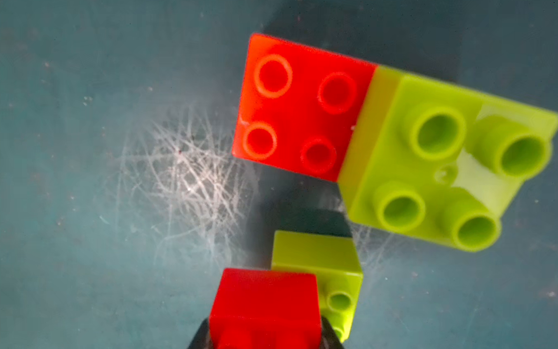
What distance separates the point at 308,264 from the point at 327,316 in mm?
19

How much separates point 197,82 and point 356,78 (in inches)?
2.04

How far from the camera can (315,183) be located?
0.106m

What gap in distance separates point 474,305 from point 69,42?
185 millimetres

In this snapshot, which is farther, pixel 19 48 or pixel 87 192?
pixel 87 192

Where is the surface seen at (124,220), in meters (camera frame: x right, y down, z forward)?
(-0.067, 0.019, 0.114)

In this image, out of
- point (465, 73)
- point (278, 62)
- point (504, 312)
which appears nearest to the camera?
point (278, 62)

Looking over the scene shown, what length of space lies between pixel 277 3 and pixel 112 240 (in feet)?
0.366

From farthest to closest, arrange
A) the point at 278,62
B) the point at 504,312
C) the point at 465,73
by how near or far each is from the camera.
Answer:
the point at 504,312 → the point at 465,73 → the point at 278,62

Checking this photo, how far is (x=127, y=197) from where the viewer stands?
0.360 ft

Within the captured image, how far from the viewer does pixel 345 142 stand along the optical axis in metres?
0.077

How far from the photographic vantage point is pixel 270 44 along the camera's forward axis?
0.069 meters

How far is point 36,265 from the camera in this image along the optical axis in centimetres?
12.5

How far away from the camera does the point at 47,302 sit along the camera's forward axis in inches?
5.30

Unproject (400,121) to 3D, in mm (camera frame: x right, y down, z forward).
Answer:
(24, -10, 59)

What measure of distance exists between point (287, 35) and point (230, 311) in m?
0.079

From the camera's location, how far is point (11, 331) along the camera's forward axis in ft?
0.476

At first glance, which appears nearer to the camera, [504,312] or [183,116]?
[183,116]

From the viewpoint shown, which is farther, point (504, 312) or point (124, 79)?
point (504, 312)

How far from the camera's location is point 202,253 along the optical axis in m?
0.120

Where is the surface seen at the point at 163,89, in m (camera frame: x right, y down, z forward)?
(-0.040, -0.027, 0.093)

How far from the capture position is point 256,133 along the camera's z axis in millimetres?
77

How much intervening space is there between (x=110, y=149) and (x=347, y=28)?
9.2 cm
